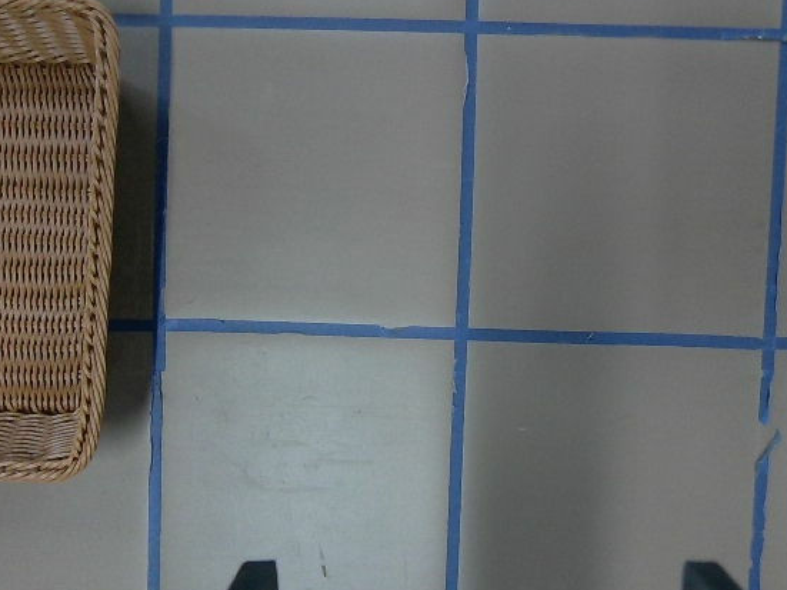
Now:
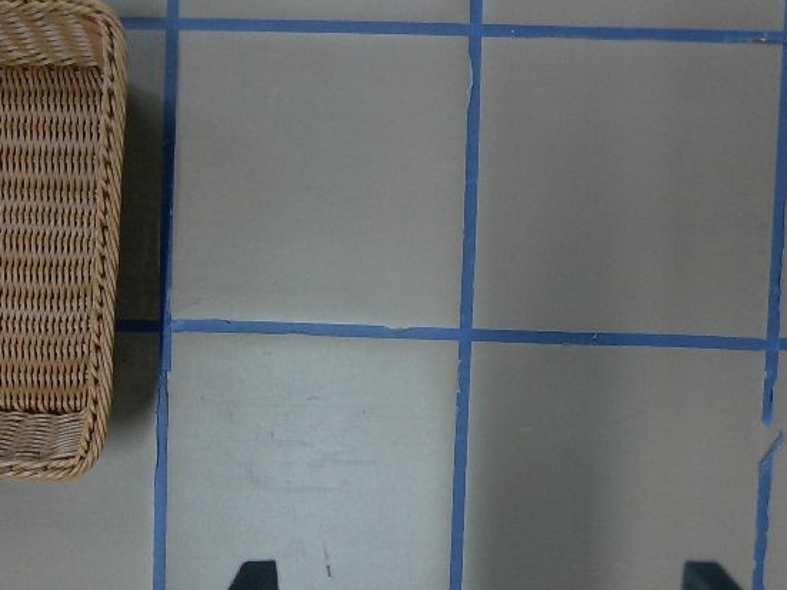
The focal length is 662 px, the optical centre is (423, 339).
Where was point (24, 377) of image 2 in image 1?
[17, 378]
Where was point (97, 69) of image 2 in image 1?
[90, 66]
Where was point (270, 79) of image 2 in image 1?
[264, 76]
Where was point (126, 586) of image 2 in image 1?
[120, 587]
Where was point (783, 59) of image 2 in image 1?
[780, 57]
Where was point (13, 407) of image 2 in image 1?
[6, 408]
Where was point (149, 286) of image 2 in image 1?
[142, 285]
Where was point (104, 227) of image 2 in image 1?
[97, 226]
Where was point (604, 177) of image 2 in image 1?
[601, 176]
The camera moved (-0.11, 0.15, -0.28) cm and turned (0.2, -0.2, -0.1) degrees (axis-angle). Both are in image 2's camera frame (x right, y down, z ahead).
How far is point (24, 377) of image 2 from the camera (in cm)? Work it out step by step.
Same point in image 1: (17, 378)
Lens distortion: small
With the camera's turn undone = (17, 378) rotated by (-0.2, 0.2, 0.1) degrees = (20, 380)
Parallax in x = 20 - 24 = -4 px, too small to triangulate
Depth by eye ≈ 52.6 cm
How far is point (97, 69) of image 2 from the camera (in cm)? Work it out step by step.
Same point in image 1: (90, 66)
Lens distortion: small
With the camera's turn undone = (90, 66) rotated by (-0.2, 0.2, 0.1) degrees = (94, 69)
Parallax in x = 94 - 97 = -3 px, too small to triangulate
Depth by eye ≈ 51.5 cm
